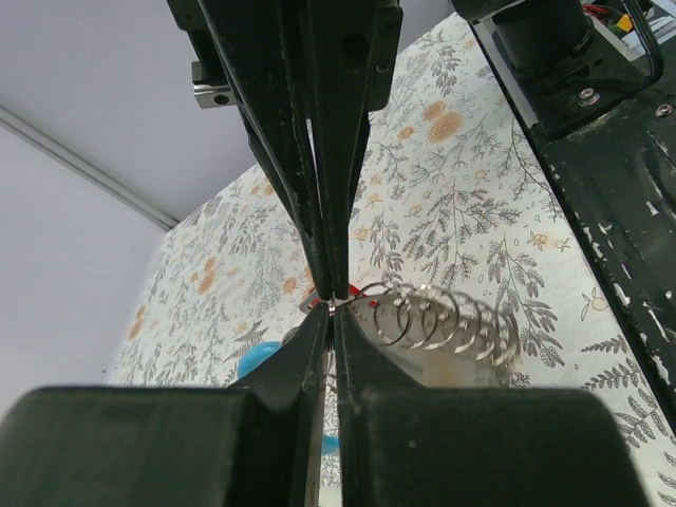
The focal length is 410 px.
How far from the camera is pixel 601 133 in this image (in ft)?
0.977

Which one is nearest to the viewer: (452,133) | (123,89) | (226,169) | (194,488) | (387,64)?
(194,488)

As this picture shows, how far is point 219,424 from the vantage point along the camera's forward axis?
3.2 cm

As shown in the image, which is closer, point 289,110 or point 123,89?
point 289,110

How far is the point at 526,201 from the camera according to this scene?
0.313 meters

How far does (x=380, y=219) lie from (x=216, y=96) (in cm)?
27.4

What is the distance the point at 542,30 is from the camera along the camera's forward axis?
32.8 cm

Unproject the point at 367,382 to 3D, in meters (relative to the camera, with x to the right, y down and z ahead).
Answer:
(0.005, 0.024, 0.079)

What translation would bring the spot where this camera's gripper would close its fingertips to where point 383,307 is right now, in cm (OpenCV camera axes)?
(2.1, 0.0, 1.0)

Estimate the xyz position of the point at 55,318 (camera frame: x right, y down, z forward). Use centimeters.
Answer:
(-47.4, 9.9, 67.6)

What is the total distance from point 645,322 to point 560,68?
0.235m

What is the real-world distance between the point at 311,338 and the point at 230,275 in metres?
0.494

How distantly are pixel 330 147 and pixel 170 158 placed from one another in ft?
2.606

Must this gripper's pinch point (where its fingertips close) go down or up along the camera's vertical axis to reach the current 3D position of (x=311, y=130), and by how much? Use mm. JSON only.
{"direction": "up", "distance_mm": 59}

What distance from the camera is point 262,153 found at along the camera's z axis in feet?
0.532

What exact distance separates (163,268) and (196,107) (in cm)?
30.7

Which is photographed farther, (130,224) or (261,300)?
(130,224)

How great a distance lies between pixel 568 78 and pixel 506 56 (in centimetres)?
9.9

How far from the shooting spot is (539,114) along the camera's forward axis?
338 millimetres

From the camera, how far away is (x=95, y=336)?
71.6cm

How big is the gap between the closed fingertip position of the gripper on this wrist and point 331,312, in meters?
0.015

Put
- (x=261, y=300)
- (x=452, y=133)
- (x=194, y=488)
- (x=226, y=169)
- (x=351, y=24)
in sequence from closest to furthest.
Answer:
(x=194, y=488), (x=351, y=24), (x=452, y=133), (x=261, y=300), (x=226, y=169)

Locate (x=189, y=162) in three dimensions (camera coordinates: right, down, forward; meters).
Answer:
(-0.304, -0.195, 0.824)

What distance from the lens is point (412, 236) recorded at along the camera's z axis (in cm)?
37.8

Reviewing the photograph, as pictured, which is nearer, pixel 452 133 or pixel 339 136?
pixel 339 136

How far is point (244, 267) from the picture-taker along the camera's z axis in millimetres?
562

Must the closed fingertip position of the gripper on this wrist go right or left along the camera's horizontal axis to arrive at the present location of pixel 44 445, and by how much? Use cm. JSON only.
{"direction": "left", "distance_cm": 1.9}
